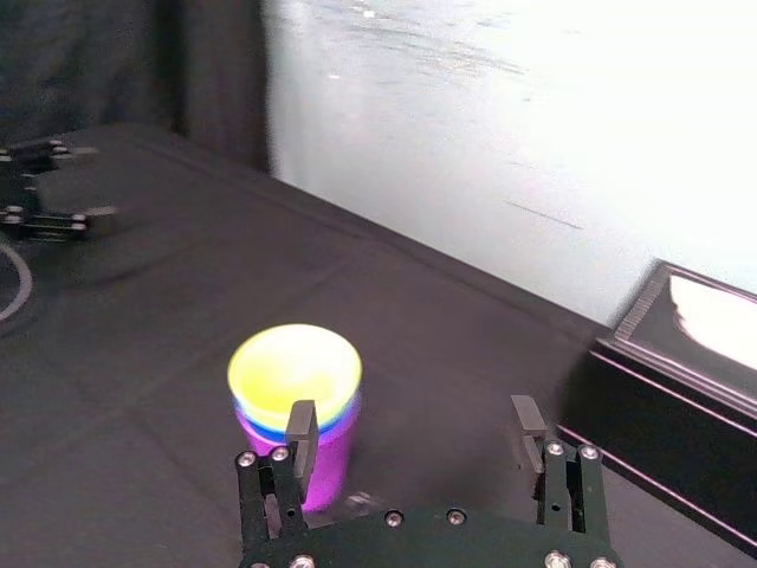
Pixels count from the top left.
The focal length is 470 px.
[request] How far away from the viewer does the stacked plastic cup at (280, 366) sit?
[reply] The camera is 24.4 centimeters from the stacked plastic cup at (280, 366).
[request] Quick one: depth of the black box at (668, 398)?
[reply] 26.4 centimeters from the camera.
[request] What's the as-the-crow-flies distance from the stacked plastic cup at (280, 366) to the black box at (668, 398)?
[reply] 21.9 centimeters or so.
